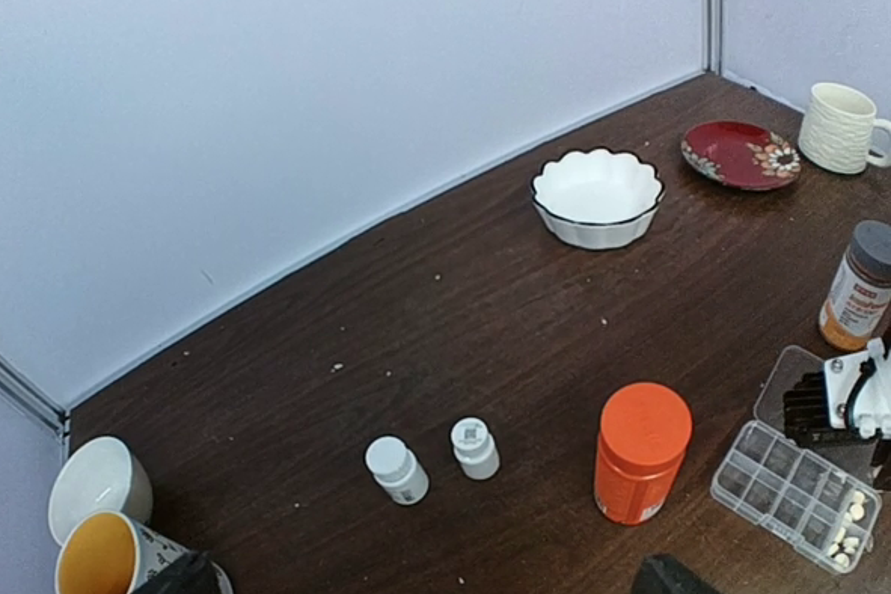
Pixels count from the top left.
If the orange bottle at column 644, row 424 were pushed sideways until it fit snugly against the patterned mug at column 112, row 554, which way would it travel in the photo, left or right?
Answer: Left
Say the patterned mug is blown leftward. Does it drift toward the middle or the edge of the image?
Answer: The edge
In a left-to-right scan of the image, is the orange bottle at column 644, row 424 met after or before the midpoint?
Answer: After
